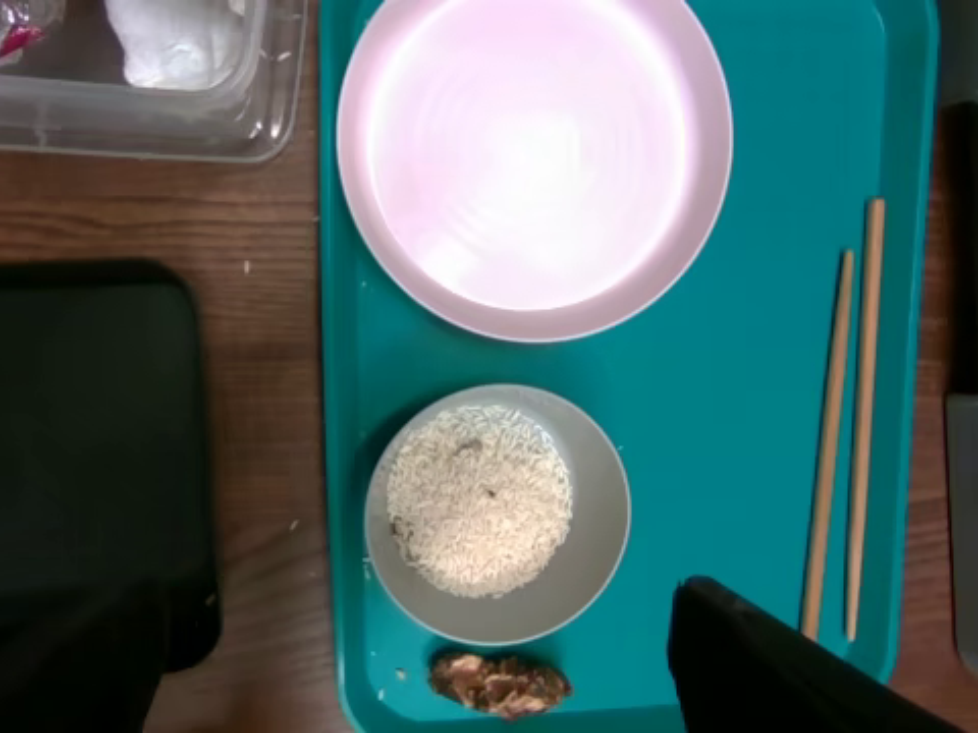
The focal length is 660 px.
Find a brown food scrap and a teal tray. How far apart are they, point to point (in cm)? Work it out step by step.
Brown food scrap: at (512, 689), depth ~ 33.1 cm
Teal tray: at (693, 379), depth ~ 34.4 cm
Offset in the image plane ~ 18.3 cm
Depth offset = 34.4 - 33.1 = 1.3 cm
Total distance = sqrt(offset in the image plane**2 + depth offset**2) = sqrt(18.3**2 + 1.3**2) = 18.3 cm
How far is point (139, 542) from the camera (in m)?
0.326
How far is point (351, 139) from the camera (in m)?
0.300
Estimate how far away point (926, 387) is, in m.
0.359
